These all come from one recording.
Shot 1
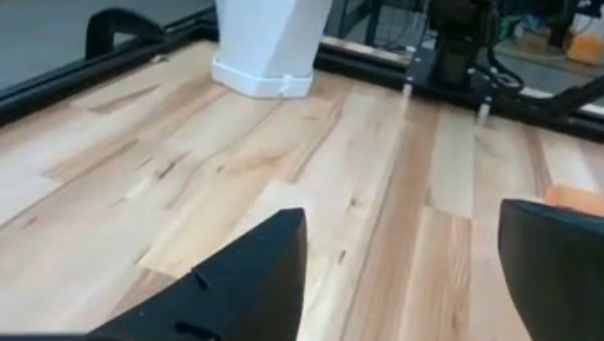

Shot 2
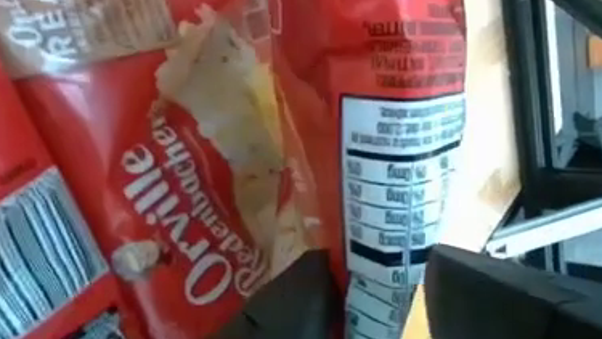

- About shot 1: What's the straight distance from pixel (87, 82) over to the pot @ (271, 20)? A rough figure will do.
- 0.21m
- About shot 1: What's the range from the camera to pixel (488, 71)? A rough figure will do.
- 0.70m
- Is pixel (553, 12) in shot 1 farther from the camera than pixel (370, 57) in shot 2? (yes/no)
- Yes
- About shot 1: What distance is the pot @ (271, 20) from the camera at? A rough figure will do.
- 0.61m
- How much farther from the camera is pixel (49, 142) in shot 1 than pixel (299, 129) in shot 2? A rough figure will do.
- 0.40m
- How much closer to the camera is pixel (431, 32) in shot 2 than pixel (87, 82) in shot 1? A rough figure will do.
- 0.53m
